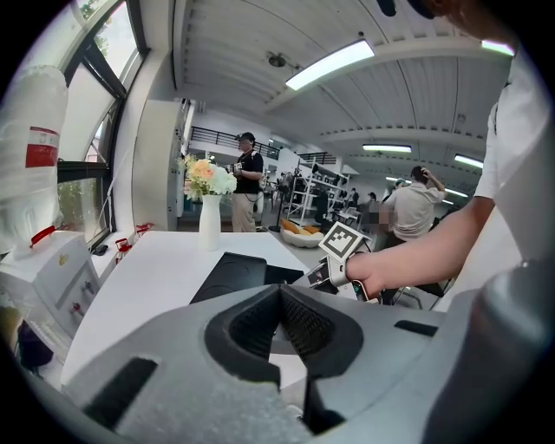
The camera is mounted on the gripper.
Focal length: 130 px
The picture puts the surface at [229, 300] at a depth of 7cm.
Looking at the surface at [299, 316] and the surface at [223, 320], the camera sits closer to the surface at [223, 320].
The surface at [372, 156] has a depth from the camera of 367cm.
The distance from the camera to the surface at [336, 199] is 429cm.
